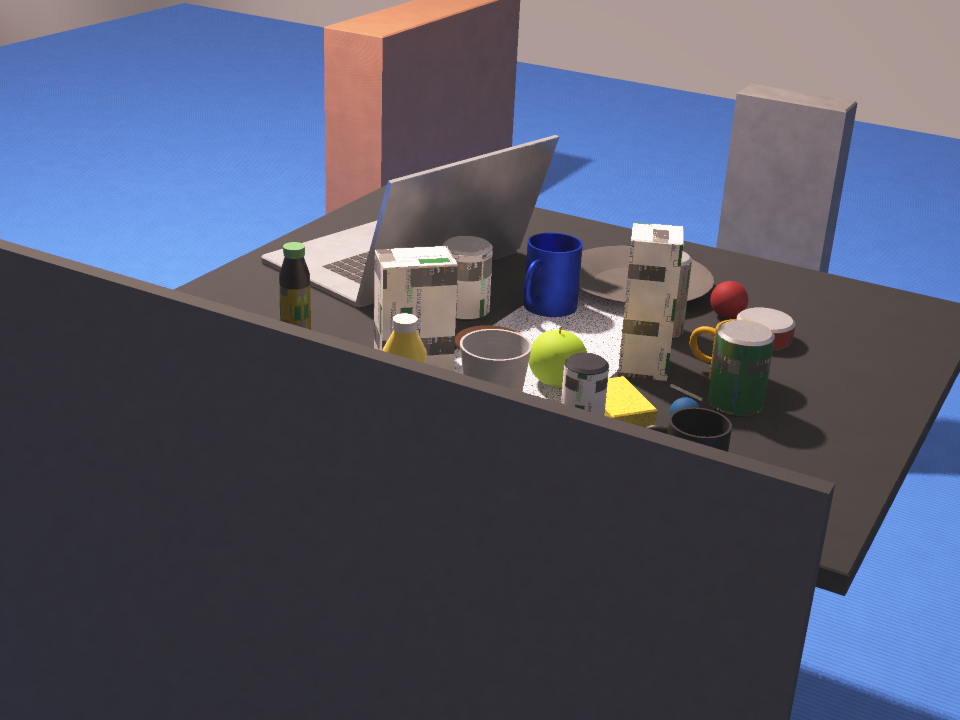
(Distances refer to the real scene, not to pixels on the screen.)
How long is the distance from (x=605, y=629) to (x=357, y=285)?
2.969 feet

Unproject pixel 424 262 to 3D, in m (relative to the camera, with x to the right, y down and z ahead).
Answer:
(-0.073, -0.129, 1.734)

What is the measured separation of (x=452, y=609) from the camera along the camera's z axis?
1.356m

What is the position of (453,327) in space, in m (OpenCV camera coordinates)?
(-0.036, -0.044, 1.775)

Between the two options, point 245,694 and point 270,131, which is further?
point 270,131

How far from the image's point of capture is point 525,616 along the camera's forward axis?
1.311 meters

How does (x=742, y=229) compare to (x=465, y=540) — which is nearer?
(x=465, y=540)

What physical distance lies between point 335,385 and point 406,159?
2715 millimetres

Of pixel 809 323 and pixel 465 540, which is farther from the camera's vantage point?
pixel 809 323

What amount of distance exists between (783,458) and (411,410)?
0.572 m

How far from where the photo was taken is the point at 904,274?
4345 mm

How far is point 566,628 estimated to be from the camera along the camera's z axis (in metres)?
1.290

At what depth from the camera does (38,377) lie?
154.4 cm

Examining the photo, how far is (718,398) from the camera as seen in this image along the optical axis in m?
1.726

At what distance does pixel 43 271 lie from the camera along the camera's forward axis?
4.820 feet

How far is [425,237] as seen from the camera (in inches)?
78.20

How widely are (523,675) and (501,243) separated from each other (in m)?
0.963

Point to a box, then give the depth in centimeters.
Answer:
[650,301], 176.2 centimeters
